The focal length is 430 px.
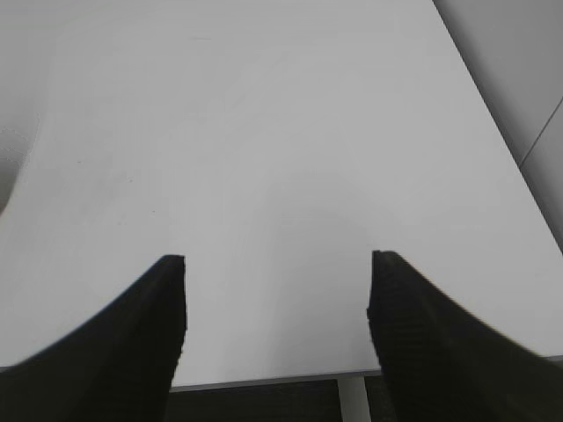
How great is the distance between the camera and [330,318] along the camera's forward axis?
0.348 metres

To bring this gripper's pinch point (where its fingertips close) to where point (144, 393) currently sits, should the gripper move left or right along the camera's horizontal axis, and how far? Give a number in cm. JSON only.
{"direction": "left", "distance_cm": 2.7}

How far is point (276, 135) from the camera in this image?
0.471m

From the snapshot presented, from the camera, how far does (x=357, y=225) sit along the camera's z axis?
39.9 centimetres

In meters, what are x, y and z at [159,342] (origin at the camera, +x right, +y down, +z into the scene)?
(-0.028, 0.033, 0.096)

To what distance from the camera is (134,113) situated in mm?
500

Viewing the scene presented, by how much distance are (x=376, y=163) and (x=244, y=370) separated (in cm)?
23.6

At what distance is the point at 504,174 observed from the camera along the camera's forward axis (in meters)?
0.427

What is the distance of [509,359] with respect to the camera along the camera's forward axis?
2.79 inches

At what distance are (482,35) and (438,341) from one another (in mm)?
545

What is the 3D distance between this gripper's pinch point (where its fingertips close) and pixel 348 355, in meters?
0.237

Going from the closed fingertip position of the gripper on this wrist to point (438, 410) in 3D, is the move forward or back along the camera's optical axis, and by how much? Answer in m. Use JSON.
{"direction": "back", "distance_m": 0.045}

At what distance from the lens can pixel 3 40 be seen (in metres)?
0.596

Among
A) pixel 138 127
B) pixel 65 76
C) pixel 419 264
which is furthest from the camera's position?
pixel 65 76

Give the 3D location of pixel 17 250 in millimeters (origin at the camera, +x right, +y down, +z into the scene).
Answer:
(-243, 50, 397)

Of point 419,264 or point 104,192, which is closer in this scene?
point 419,264

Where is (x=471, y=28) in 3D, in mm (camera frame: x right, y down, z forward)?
(238, -211, 552)

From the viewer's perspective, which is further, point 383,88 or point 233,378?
point 383,88

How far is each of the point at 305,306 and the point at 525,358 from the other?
0.292 metres

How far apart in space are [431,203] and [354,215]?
74 millimetres

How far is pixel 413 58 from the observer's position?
54.0cm

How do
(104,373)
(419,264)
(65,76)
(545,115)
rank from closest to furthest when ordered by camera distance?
(104,373), (419,264), (545,115), (65,76)

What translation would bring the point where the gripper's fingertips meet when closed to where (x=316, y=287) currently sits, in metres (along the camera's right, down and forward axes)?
(0.029, 0.052, 0.244)

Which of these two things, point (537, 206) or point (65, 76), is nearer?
point (537, 206)

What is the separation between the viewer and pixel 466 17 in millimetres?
563

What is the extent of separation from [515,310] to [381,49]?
35.1cm

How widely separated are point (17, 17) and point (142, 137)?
33.7 cm
